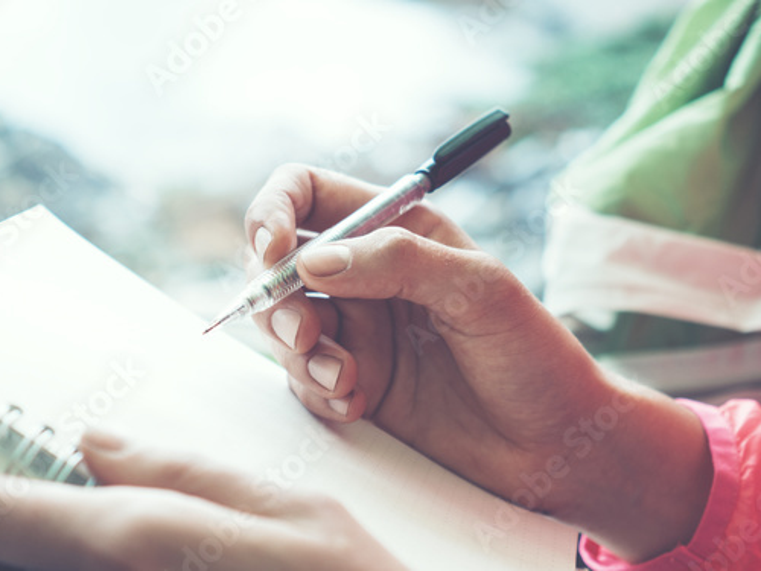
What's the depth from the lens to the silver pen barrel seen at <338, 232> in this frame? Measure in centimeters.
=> Somewhere near 35.7 centimeters.
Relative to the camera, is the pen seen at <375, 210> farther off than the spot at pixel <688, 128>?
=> nope
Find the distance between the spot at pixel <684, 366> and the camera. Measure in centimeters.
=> The camera is 51.0 centimeters from the spot at pixel <684, 366>.
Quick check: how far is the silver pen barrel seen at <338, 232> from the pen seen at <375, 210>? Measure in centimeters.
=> Around 2.1 centimeters.
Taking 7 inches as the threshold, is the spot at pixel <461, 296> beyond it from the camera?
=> yep
